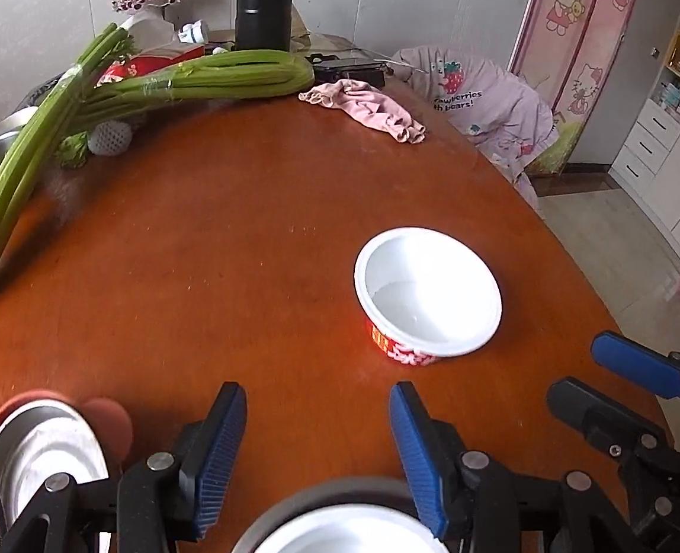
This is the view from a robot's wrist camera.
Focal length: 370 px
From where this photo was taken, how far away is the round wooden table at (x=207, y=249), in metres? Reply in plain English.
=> The range from the camera to the round wooden table at (x=207, y=249) is 0.313m.
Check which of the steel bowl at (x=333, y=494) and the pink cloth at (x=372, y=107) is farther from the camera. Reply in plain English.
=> As for the steel bowl at (x=333, y=494) and the pink cloth at (x=372, y=107), the farther away is the pink cloth.
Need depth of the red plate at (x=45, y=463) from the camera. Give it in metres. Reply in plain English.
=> From the lens, the red plate at (x=45, y=463) is about 0.156m away.
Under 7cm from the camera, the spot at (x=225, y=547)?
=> nope
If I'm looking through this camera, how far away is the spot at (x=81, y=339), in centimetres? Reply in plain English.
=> From where the picture was taken, the spot at (x=81, y=339) is about 23.8cm away.
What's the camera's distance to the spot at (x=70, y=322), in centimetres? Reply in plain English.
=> The distance from the camera to the spot at (x=70, y=322) is 24.5cm.
